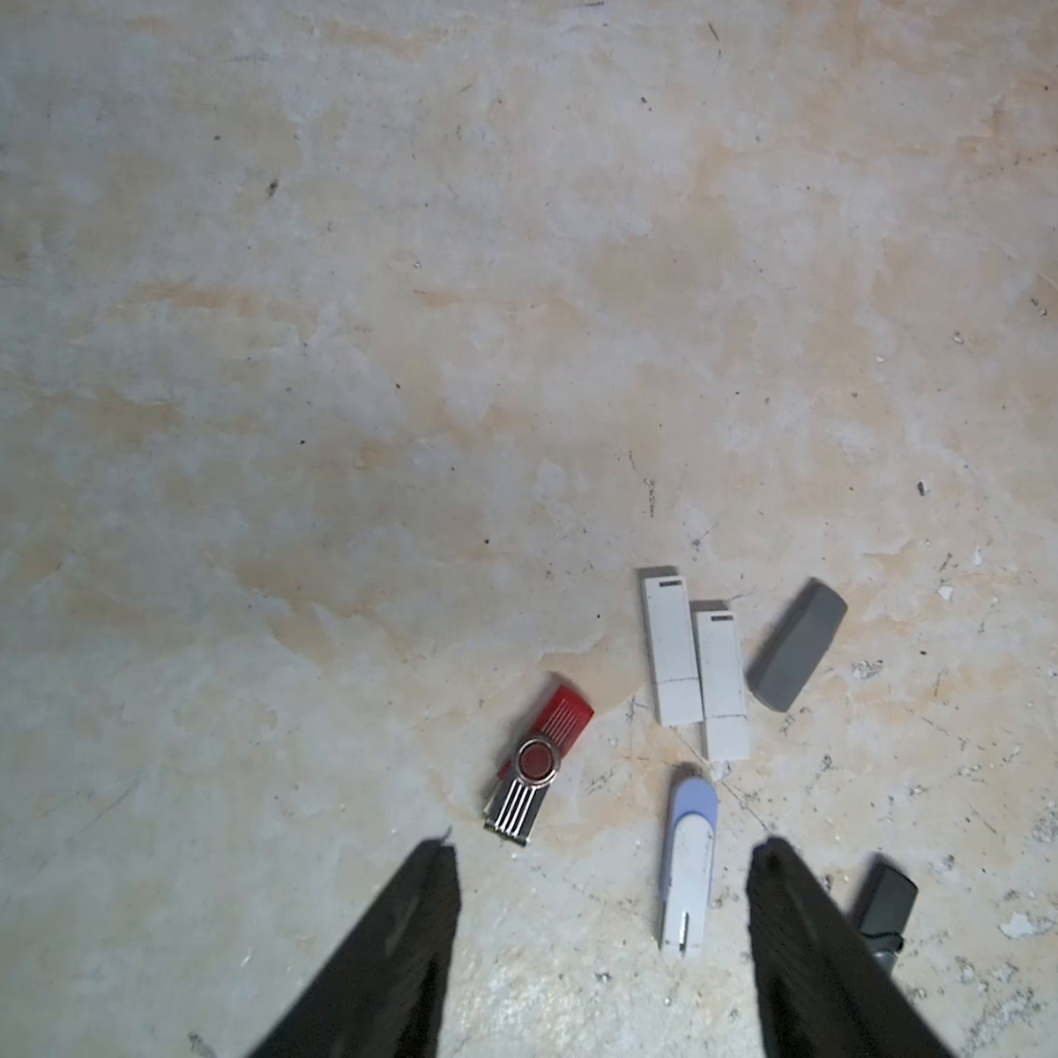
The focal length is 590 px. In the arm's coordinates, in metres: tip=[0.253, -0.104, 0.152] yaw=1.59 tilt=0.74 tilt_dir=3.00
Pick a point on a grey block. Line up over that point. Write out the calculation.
Grey block: at (799, 646)
Spot straight below the gripper: (564, 772)
Offset right in the image ≈ 0.096 m
Offset up in the image ≈ 0.043 m
Image right, in the arm's axes = (cos(yaw), sin(yaw)) = (cos(1.59), sin(1.59)) = (-0.019, 1.000)
Image up, in the arm's axes = (-sin(yaw), cos(yaw)) = (-1.000, -0.019)
Move = offset right * image right + offset up * image up = 0.096 * (-0.019, 1.000) + 0.043 * (-1.000, -0.019) = (-0.045, 0.095) m
Goal = tip + move = (0.253, -0.104) + (-0.045, 0.095) = (0.208, -0.009) m
Distance to move = sqrt((-0.045)^2 + 0.095^2) = 0.105 m
Already lined up (within 0.02 m)? 0.105 >= 0.02, so no
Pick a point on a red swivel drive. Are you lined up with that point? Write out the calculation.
Red swivel drive: at (539, 761)
Spot straight below the gripper: (564, 772)
Offset right in the image ≈ -0.010 m
Offset up in the image ≈ 0.003 m
Image right, in the arm's axes = (cos(yaw), sin(yaw)) = (cos(1.59), sin(1.59)) = (-0.019, 1.000)
Image up, in the arm's axes = (-sin(yaw), cos(yaw)) = (-1.000, -0.019)
Move = offset right * image right + offset up * image up = -0.010 * (-0.019, 1.000) + 0.003 * (-1.000, -0.019) = (-0.003, -0.010) m
Goal = tip + move = (0.253, -0.104) + (-0.003, -0.010) = (0.250, -0.114) m
Distance to move = sqrt((-0.003)^2 + (-0.010)^2) = 0.010 m
Lined up (within 0.02 m)? 0.010 < 0.02, so yes
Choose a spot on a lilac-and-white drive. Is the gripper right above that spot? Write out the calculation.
Lilac-and-white drive: at (689, 871)
Spot straight below the gripper: (564, 772)
Offset right in the image ≈ 0.046 m
Offset up in the image ≈ -0.034 m
Image right, in the arm's axes = (cos(yaw), sin(yaw)) = (cos(1.59), sin(1.59)) = (-0.019, 1.000)
Image up, in the arm's axes = (-sin(yaw), cos(yaw)) = (-1.000, -0.019)
Move = offset right * image right + offset up * image up = 0.046 * (-0.019, 1.000) + (-0.034) * (-1.000, -0.019) = (0.033, 0.047) m
Goal = tip + move = (0.253, -0.104) + (0.033, 0.047) = (0.286, -0.057) m
Distance to move = sqrt(0.033^2 + 0.047^2) = 0.057 m
Lined up (within 0.02 m)? 0.057 >= 0.02, so no
